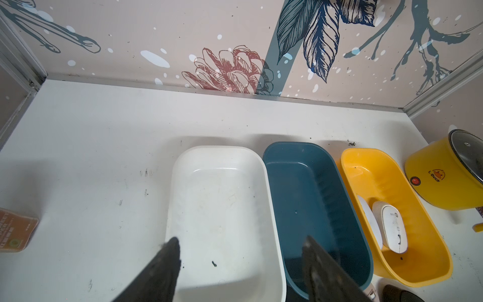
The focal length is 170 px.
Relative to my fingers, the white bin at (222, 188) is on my left.
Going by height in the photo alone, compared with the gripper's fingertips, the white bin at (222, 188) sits higher.
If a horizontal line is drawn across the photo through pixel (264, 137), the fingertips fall below it.
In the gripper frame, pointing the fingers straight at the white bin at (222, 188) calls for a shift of 36 millimeters to the left and 135 millimeters down.
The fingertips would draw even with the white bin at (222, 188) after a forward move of 209 millimeters.
